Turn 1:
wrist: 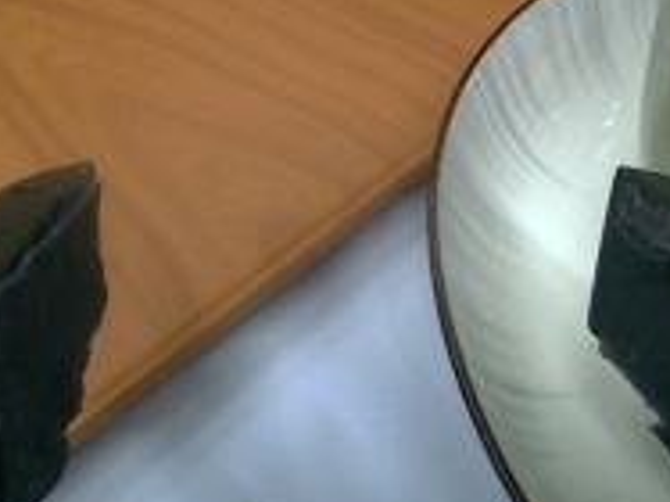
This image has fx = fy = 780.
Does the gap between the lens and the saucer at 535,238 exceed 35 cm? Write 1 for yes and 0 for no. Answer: 0
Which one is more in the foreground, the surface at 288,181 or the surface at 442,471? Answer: the surface at 442,471
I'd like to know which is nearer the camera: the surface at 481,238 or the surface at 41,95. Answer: the surface at 481,238
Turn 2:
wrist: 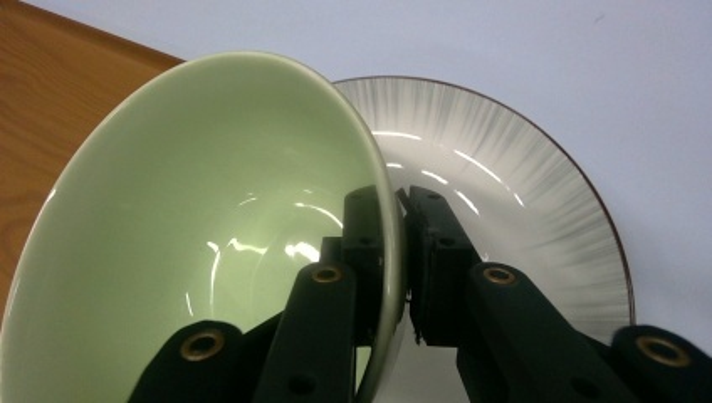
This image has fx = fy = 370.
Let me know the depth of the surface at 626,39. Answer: roughly 20 cm
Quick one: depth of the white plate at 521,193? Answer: roughly 15 cm
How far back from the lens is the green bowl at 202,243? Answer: roughly 17 cm
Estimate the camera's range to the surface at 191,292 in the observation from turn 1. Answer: roughly 15 cm
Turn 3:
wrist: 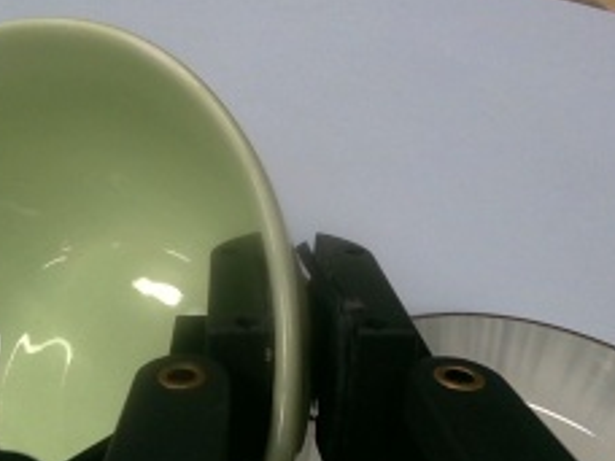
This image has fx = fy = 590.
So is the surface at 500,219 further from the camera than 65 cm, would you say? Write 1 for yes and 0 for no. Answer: 0
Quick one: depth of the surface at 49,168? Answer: roughly 15 cm
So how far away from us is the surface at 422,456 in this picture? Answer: roughly 7 cm
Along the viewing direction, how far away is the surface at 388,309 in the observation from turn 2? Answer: roughly 7 cm
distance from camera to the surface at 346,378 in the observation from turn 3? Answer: roughly 8 cm
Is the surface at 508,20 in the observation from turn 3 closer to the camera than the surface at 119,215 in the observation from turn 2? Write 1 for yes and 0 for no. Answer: 0
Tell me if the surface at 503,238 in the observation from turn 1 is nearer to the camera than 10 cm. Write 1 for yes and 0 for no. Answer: 0
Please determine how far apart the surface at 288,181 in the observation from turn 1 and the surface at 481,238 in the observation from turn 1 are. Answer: roughly 5 cm
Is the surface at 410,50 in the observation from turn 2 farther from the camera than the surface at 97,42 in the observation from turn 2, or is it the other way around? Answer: the surface at 97,42 in the observation from turn 2
